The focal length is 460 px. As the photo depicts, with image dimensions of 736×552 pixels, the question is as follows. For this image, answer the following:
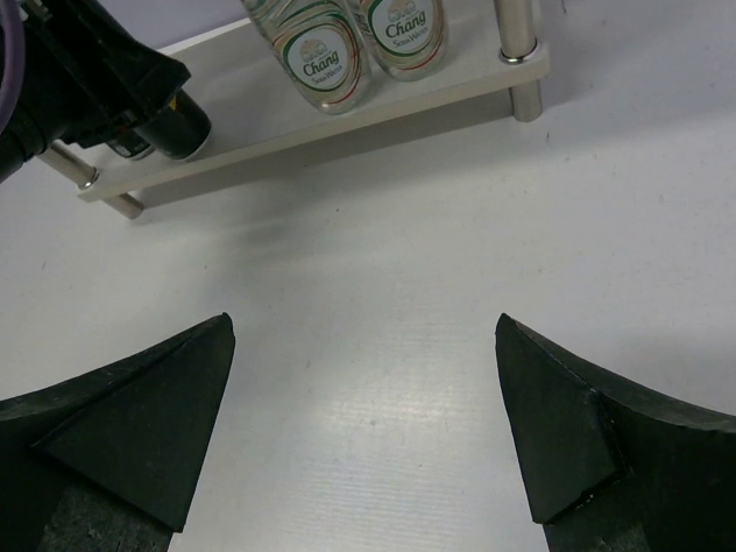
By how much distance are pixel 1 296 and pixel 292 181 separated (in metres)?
0.434

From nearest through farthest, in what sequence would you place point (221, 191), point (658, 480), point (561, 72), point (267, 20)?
point (658, 480)
point (267, 20)
point (561, 72)
point (221, 191)

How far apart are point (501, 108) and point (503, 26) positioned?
0.312ft

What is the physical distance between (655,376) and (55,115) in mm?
417

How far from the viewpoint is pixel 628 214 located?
31.8cm

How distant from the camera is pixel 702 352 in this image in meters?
0.265

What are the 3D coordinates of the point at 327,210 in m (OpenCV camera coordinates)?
(-0.038, -0.062, 0.435)

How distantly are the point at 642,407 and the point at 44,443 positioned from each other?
0.311ft

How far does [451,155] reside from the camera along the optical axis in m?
0.404

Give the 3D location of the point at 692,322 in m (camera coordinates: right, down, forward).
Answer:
(0.199, 0.028, 0.274)

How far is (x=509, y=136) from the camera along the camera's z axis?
38.8 cm

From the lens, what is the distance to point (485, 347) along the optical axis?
319mm

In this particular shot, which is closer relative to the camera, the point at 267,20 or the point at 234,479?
the point at 267,20

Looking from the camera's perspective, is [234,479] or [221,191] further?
[221,191]

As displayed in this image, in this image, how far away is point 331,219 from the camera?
42.8cm

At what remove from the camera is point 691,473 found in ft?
0.176

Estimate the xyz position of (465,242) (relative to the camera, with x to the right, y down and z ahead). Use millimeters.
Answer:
(77, -26, 361)

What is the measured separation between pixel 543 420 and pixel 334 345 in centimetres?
27.3

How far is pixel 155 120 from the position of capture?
0.369m

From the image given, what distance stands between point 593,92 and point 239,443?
0.407m

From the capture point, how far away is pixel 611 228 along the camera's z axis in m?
0.319

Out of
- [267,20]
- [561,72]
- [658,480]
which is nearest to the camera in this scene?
[658,480]

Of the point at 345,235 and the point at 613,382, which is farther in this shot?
the point at 345,235
